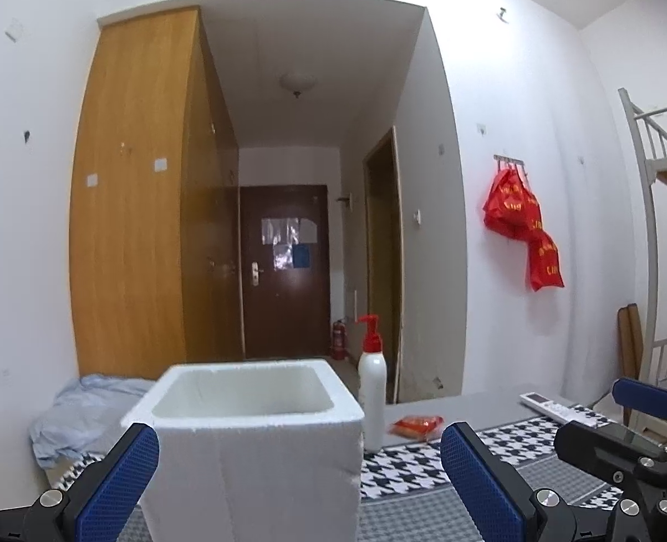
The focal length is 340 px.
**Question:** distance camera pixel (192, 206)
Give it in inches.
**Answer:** Depth: 64 inches.

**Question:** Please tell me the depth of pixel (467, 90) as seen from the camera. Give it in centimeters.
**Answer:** Approximately 151 centimeters.

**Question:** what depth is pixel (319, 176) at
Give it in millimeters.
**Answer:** Approximately 4075 millimeters.

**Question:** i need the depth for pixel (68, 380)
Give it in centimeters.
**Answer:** Roughly 116 centimeters from the viewpoint.

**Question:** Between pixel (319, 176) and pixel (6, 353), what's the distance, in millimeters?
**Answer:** Roughly 3730 millimeters in a straight line.

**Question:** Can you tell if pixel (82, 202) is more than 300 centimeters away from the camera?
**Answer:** no

